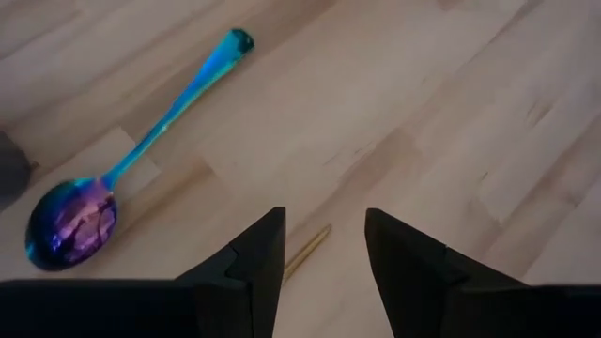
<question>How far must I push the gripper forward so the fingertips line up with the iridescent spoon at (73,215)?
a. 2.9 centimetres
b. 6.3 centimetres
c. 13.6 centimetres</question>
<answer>b. 6.3 centimetres</answer>
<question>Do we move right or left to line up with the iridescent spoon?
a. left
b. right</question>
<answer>a. left</answer>
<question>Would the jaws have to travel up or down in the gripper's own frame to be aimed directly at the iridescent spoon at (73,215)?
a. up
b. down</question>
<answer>b. down</answer>
